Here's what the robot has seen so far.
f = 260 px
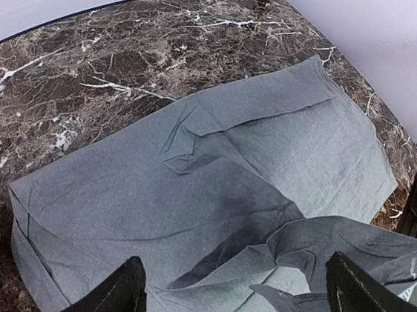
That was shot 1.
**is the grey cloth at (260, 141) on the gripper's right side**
yes

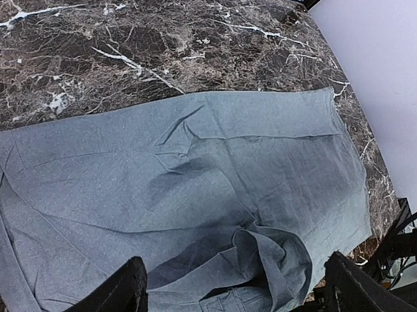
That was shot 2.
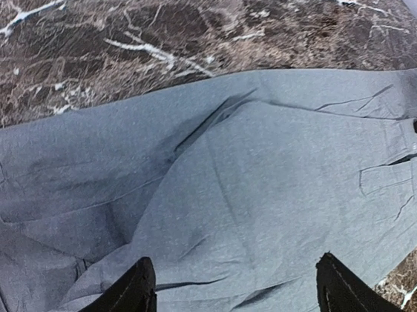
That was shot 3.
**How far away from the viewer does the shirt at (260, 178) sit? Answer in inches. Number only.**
8.7

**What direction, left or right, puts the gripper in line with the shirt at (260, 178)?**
right

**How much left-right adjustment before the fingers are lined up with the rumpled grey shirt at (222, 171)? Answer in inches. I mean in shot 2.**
0.6 left

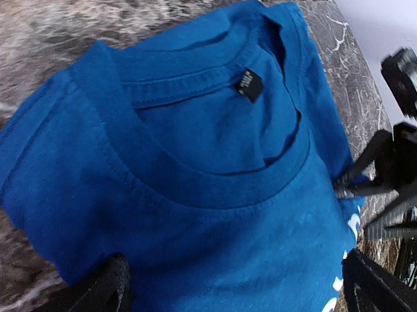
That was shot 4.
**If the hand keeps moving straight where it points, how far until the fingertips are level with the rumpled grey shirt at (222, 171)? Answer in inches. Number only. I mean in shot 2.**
8.8

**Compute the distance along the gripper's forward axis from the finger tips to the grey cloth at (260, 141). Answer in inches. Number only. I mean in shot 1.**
11.3

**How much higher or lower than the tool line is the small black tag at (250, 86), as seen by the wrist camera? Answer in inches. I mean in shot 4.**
2.0 up

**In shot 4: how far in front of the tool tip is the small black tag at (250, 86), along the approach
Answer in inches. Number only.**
3.6

